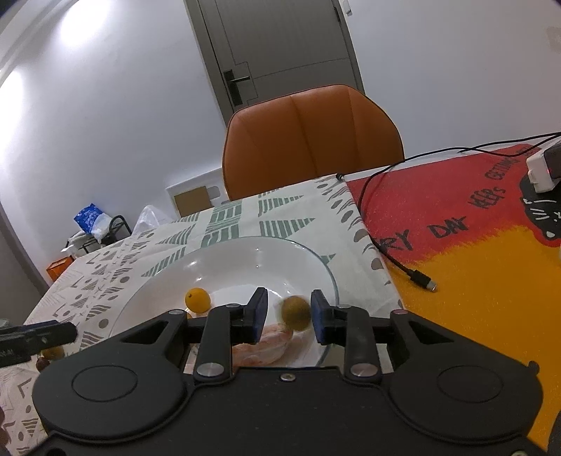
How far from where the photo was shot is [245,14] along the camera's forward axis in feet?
3.802

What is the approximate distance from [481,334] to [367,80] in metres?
1.577

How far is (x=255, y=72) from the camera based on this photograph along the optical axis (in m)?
1.354

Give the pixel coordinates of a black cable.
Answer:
[421,279]

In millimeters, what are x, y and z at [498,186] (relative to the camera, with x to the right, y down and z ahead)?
(309, -67, 289)

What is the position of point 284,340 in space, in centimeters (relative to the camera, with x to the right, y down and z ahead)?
(-0.3, 7.6, 17.2)

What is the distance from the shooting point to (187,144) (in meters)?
1.540

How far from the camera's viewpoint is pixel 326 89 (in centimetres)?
67.3

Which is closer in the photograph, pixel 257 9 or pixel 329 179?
pixel 329 179

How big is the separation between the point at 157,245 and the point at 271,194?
0.717 feet

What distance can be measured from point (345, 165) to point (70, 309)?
724mm

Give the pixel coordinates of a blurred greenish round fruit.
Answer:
(296, 312)

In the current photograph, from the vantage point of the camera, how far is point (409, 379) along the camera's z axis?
0.162 feet

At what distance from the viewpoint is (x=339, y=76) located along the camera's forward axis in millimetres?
1389

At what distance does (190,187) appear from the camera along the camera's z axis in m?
1.638

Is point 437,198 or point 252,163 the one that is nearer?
point 437,198

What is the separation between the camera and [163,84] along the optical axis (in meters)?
1.326

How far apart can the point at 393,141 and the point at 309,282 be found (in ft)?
1.853

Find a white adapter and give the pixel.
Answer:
(542, 175)

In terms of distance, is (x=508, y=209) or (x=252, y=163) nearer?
(x=508, y=209)
